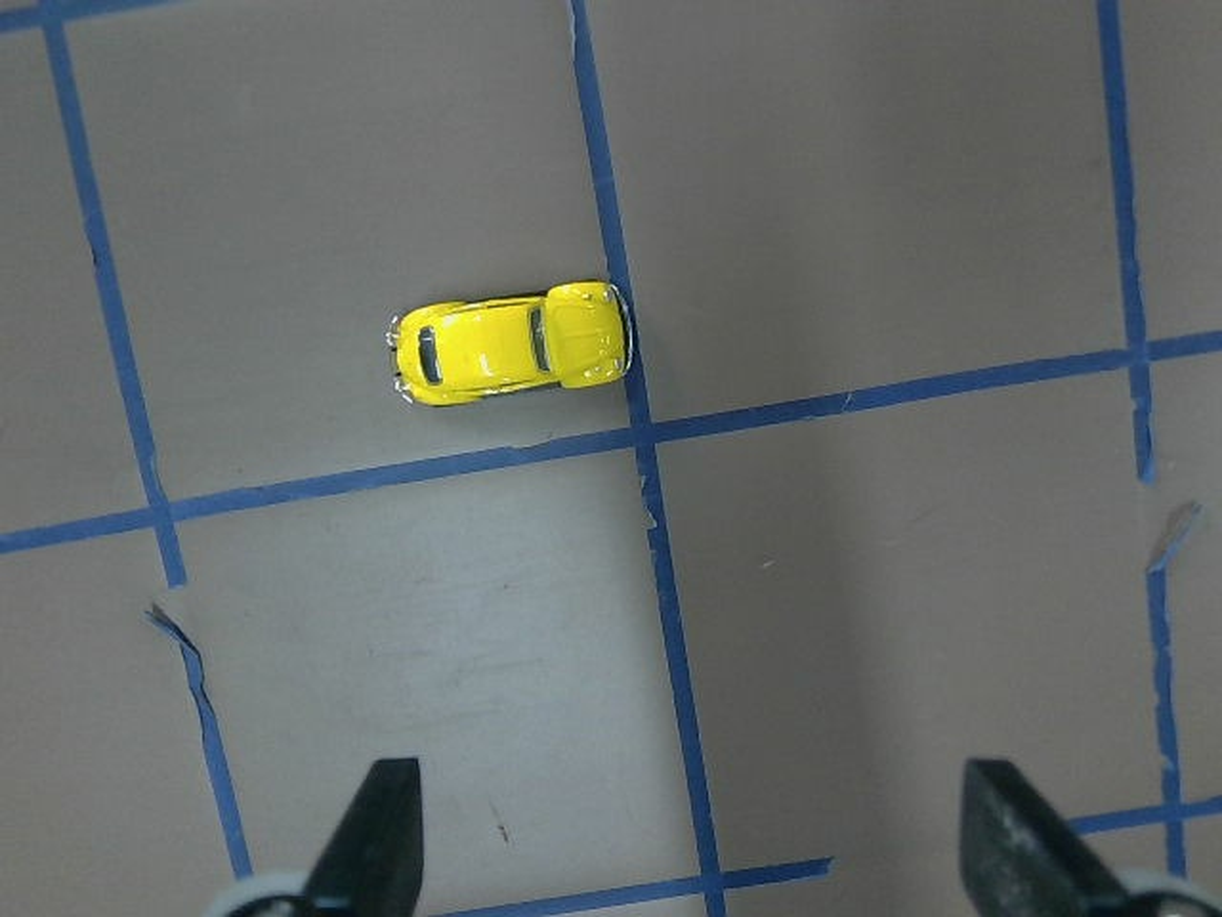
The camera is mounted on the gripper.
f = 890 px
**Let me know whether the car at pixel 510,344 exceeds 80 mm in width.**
No

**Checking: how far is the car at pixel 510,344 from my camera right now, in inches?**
~15.3 in

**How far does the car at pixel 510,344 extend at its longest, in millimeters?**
~110 mm

